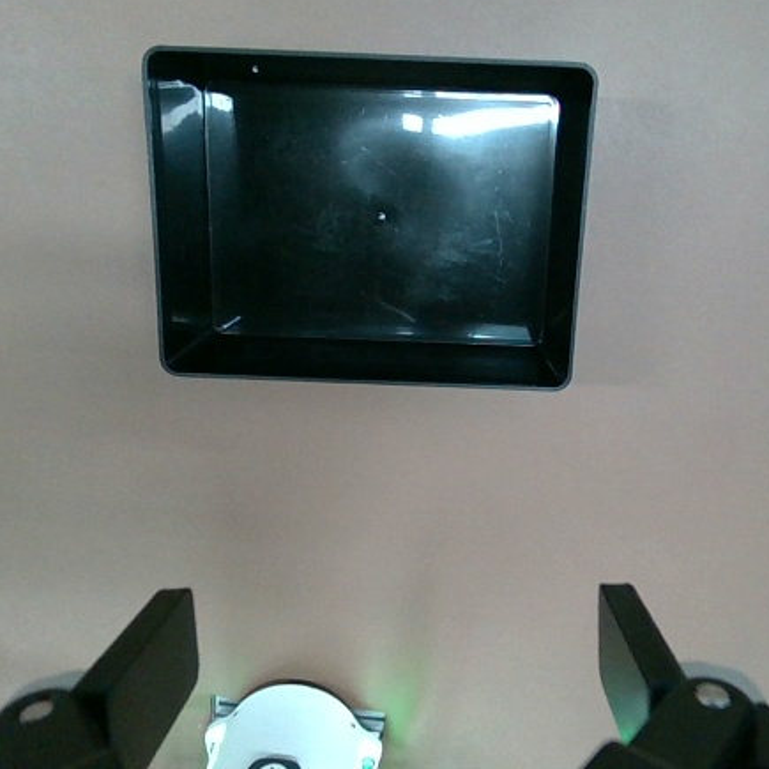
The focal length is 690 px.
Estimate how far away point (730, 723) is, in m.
0.10
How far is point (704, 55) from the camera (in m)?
0.57
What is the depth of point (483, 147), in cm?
58.9
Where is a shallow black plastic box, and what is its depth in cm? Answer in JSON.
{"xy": [370, 216], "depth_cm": 60.7}
